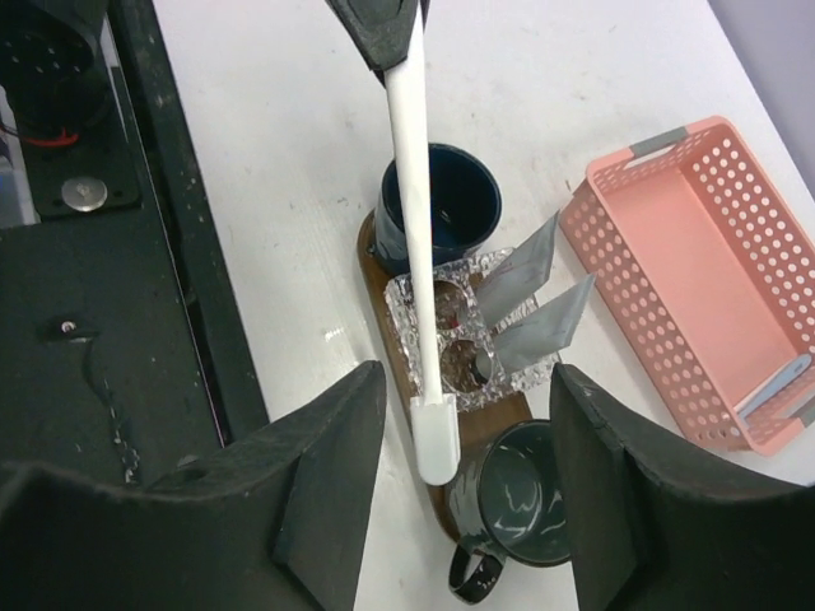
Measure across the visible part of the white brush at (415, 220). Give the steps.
Physical size ~ 14.2 cm
Edge pixels: (402, 62), (439, 484)
Size in pixels = sqrt((439 - 402)**2 + (484 - 62)**2) = 424 px
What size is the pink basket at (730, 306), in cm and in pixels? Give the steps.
Physical size ~ 29.5 cm
Edge pixels: (624, 150), (805, 427)
Size in pixels = sqrt((805 - 624)**2 + (427 - 150)**2) = 331 px
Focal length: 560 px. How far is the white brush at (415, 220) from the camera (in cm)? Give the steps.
Depth = focal length * physical size / size in pixels = 560 * 14.2 / 424 = 18.8 cm
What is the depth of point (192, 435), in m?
0.401
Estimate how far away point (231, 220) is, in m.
0.461
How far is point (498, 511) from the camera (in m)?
0.419
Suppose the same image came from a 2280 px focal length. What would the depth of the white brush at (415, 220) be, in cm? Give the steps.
Depth = focal length * physical size / size in pixels = 2280 * 14.2 / 424 = 76.4 cm
